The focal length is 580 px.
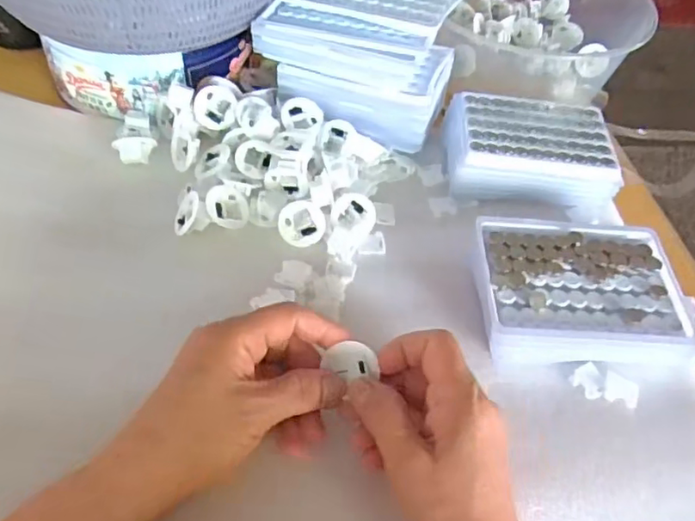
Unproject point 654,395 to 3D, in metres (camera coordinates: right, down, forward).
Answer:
(0.193, 0.085, 0.364)

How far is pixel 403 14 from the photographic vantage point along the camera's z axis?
42.3 centimetres

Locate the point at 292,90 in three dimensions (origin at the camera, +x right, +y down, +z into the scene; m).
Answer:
(-0.046, -0.144, 0.490)

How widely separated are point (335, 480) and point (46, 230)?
0.848 feet

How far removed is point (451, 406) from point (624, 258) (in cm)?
19.0

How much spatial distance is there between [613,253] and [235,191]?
0.877 feet

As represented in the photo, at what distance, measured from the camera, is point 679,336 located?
359mm

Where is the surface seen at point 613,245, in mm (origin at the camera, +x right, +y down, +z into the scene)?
(182, -10, 394)

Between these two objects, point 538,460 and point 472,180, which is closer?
point 538,460

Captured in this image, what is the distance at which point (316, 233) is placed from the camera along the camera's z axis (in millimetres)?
415

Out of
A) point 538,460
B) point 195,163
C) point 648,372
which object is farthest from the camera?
point 195,163

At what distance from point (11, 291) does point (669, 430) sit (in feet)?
1.36

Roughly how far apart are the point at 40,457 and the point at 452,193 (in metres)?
0.34

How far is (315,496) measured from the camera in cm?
31.6

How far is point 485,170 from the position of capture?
17.77 inches

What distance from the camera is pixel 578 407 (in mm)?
354

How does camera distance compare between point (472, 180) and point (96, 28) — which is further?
point (472, 180)

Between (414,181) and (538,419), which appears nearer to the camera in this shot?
(538,419)

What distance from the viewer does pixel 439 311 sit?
391 mm

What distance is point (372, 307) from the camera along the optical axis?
1.278ft

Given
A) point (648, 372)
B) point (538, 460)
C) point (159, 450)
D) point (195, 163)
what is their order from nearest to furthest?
1. point (159, 450)
2. point (538, 460)
3. point (648, 372)
4. point (195, 163)

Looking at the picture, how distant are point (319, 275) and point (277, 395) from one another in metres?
0.13

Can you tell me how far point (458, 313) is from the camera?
38.9 centimetres
